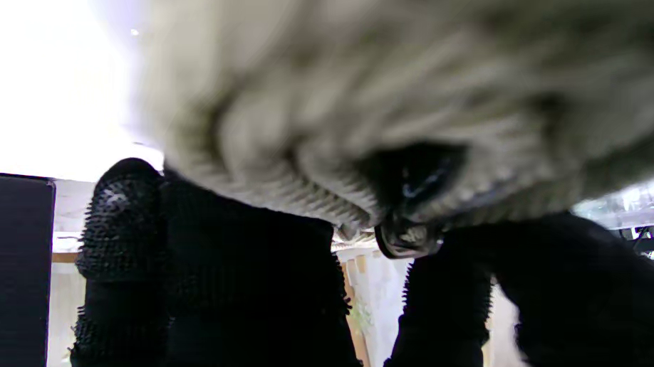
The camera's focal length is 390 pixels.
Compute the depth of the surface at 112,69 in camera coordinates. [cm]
~7.2 cm
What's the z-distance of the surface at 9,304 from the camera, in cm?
~12.5 cm
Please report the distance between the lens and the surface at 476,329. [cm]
~11.7 cm
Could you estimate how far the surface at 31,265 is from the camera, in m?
~0.132 m
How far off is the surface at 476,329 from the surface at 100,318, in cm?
~10.3 cm
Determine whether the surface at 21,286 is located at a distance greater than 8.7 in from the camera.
No
